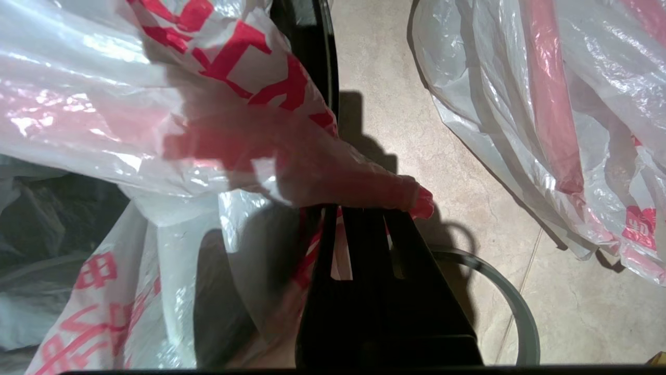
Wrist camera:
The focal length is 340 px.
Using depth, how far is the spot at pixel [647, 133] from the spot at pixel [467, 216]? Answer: 17.5 centimetres
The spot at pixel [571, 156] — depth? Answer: 25.0 centimetres
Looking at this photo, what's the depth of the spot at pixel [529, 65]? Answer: 24.3 centimetres
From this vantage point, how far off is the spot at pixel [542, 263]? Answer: 39.0 centimetres
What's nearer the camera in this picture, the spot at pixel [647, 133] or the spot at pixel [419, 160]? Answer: the spot at pixel [647, 133]
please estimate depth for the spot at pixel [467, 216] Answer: 38.5 centimetres
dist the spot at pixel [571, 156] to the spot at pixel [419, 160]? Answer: 15.2 centimetres
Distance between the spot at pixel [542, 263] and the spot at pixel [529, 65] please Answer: 25.2 centimetres
